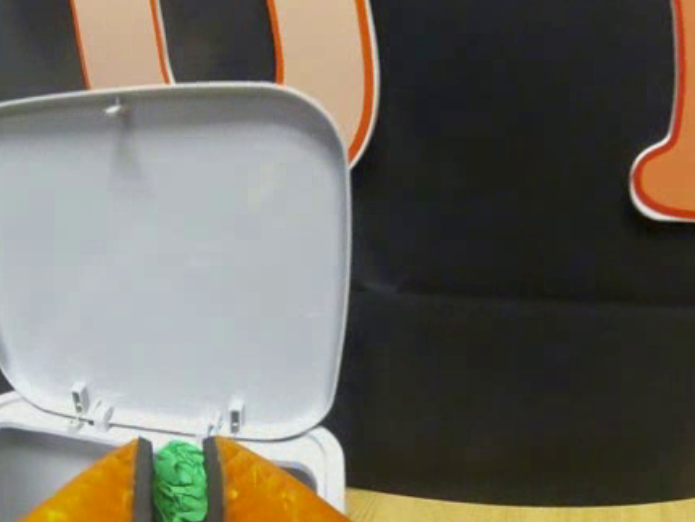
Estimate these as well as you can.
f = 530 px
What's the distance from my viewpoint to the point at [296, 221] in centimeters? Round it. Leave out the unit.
24
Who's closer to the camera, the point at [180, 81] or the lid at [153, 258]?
lid at [153, 258]
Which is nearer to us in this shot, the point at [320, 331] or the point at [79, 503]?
point at [79, 503]
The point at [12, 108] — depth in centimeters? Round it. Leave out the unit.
20
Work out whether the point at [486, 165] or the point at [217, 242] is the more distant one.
point at [486, 165]
